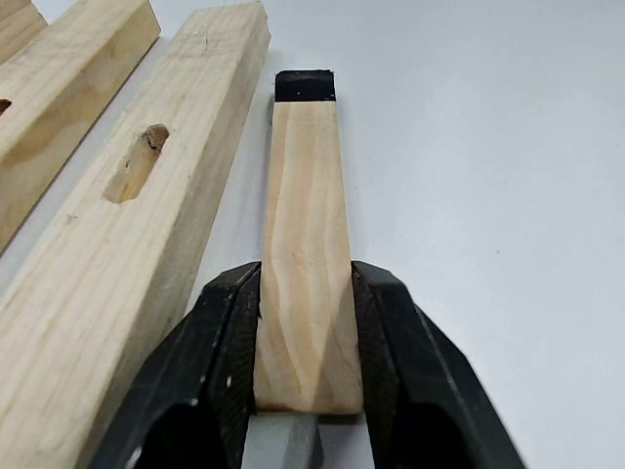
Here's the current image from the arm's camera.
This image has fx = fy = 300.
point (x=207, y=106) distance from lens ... 11.7cm.
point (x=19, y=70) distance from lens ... 13.7cm.
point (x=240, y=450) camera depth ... 6.7cm.
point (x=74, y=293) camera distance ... 7.6cm.
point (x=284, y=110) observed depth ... 13.2cm.
